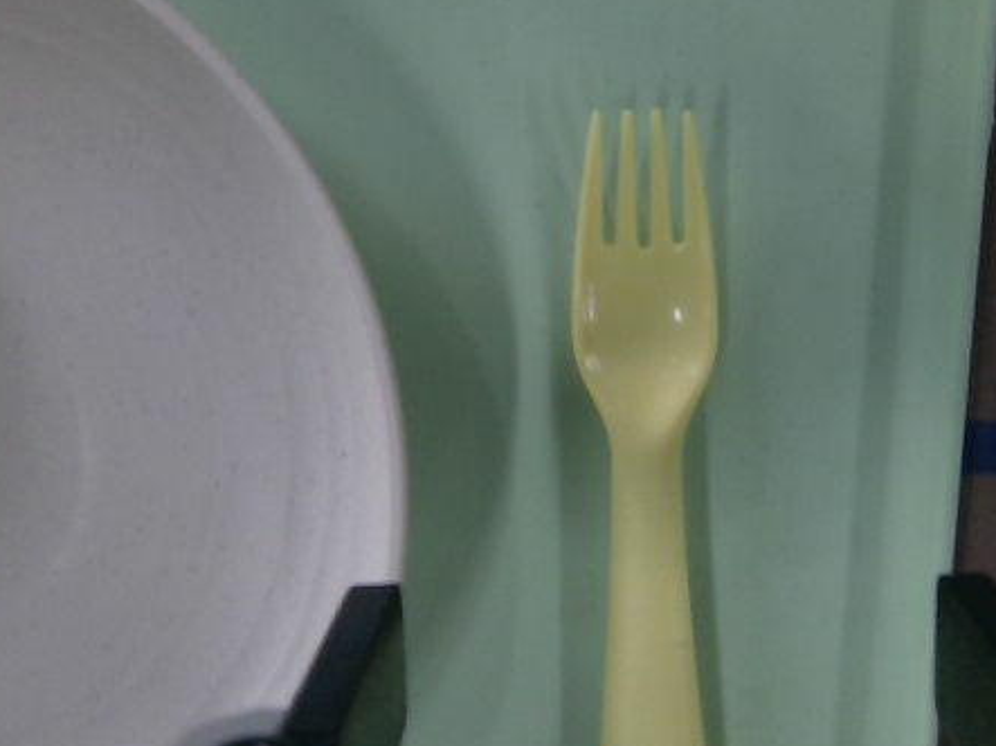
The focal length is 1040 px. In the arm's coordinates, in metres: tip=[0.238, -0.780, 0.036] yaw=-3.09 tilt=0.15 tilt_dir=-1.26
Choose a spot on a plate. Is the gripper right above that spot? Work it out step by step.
Plate: pixel (140, 488)
Going straight down, the gripper lands at: (661, 571)
Gap right in the picture ≈ -0.094 m
Gap up in the picture ≈ 0.017 m
Picture right, in the arm's axes = (cos(yaw), sin(yaw)) = (cos(-3.09), sin(-3.09)) = (-0.999, -0.052)
Picture up, in the arm's axes = (-sin(yaw), cos(yaw)) = (0.052, -0.999)
Move = gap right × picture right + gap up × picture up = -0.094 × (-0.999, -0.052) + 0.017 × (0.052, -0.999) = (0.095, -0.012) m
Goal = tip + move = (0.238, -0.780) + (0.095, -0.012) = (0.333, -0.792) m
Distance to move = √(0.095² + (-0.012)²) = 0.096 m
Lined up (within 0.02 m)? 0.096 ≥ 0.02, so no
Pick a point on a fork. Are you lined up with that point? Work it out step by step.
Fork: pixel (644, 295)
Going straight down, the gripper lands at: (661, 571)
Gap right in the picture ≈ -0.001 m
Gap up in the picture ≈ 0.050 m
Picture right, in the arm's axes = (cos(yaw), sin(yaw)) = (cos(-3.09), sin(-3.09)) = (-0.999, -0.052)
Picture up, in the arm's axes = (-sin(yaw), cos(yaw)) = (0.052, -0.999)
Move = gap right × picture right + gap up × picture up = -0.001 × (-0.999, -0.052) + 0.050 × (0.052, -0.999) = (0.004, -0.050) m
Goal = tip + move = (0.238, -0.780) + (0.004, -0.050) = (0.242, -0.830) m
Distance to move = √(0.004² + (-0.050)²) = 0.050 m
Lined up (within 0.02 m)? 0.050 ≥ 0.02, so no
